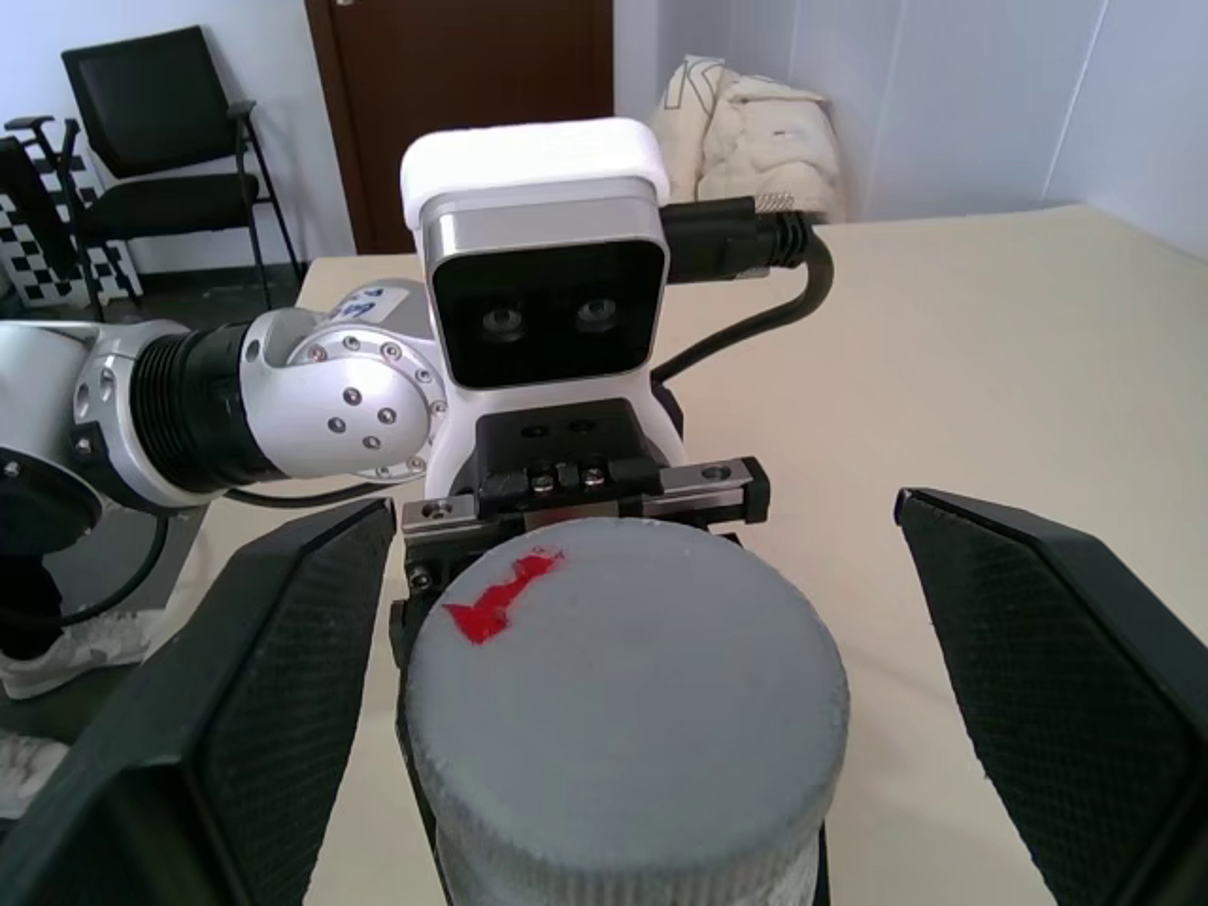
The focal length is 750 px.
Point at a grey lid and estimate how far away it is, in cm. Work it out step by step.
Pixel: (635, 746)
Endpoints: (406, 711), (846, 711)
Size in pixels = 846 − 406 = 440 px
Physical size ≈ 4.6 cm
Distance = focal length × physical size ÷ size in pixels = 750 × 4.6 ÷ 440 = 7.8 cm
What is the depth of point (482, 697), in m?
0.08
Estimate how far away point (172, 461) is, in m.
0.24
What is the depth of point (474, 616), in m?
0.09
